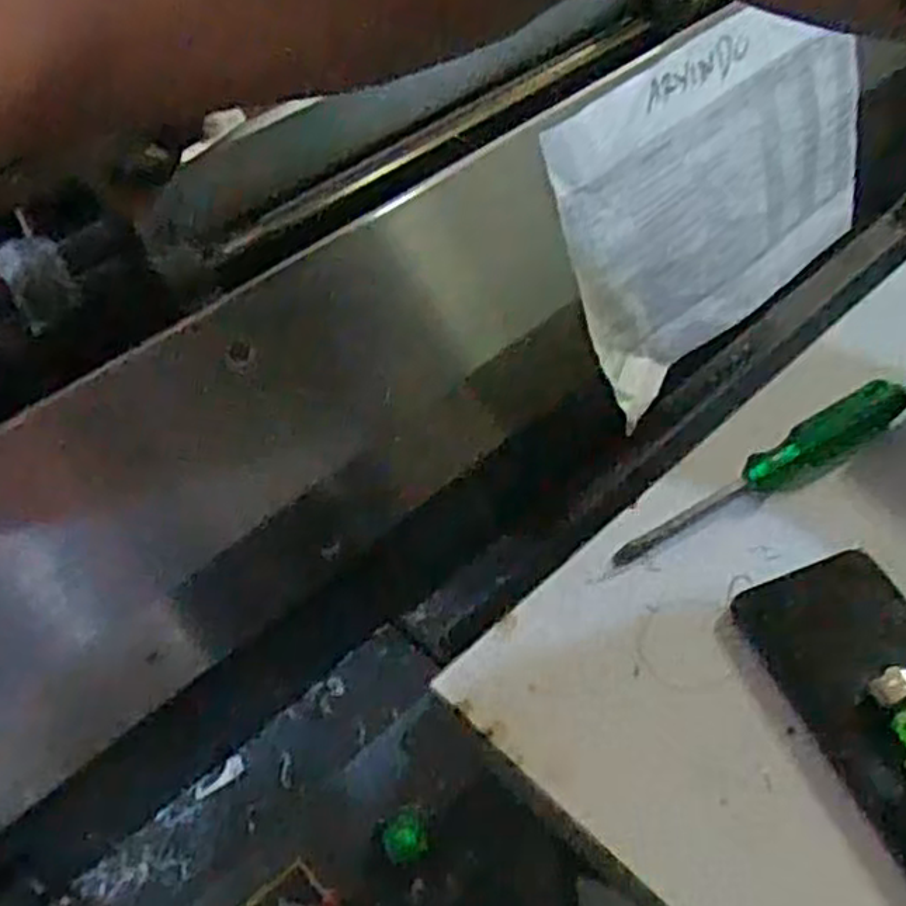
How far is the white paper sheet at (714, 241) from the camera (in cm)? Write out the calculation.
Edge pixels: (849, 37), (627, 430)
Actual size ≈ 29.3 cm
Size in pixels = √((849 - 627)² + (430 - 37)²) = 451 px
Focal length ≈ 980 px
Depth = focal length · actual size / size in pixels = 980 · 29.3 / 451 = 63.7 cm
